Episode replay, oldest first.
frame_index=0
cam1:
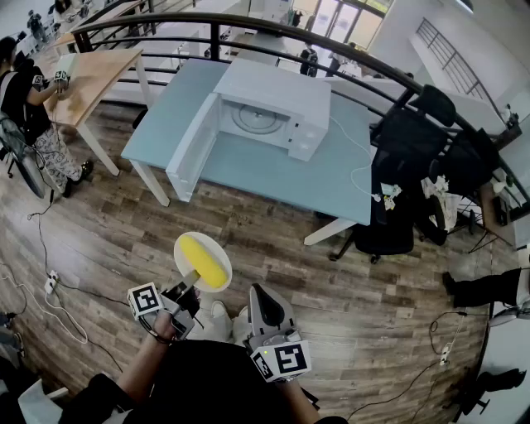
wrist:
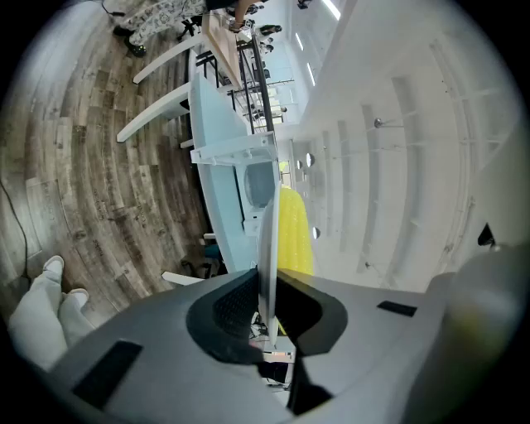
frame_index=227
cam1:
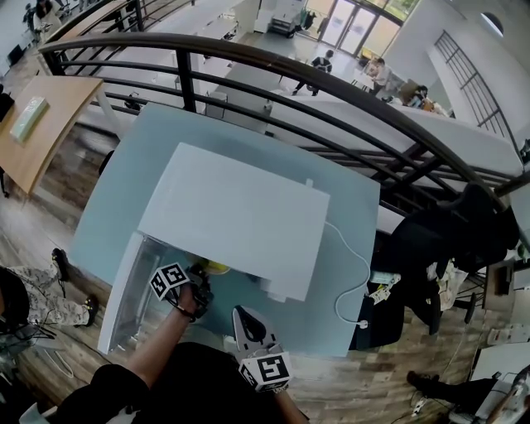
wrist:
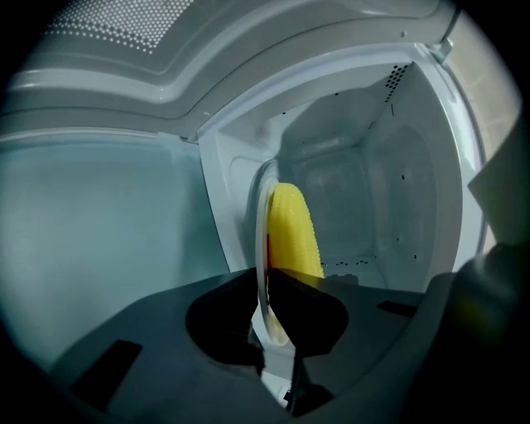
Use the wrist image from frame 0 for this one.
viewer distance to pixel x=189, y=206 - 1291 mm.
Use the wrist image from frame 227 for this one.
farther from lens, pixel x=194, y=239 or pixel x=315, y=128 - Pixel x=315, y=128.
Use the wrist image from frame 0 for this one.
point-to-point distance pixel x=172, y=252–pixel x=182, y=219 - 343 mm.
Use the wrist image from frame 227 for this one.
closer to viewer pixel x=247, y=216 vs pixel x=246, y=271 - Pixel x=246, y=271.
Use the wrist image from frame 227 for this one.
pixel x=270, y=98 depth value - 72 mm.
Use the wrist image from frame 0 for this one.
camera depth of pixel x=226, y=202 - 566 mm.
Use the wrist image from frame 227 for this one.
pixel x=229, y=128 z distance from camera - 99 mm.
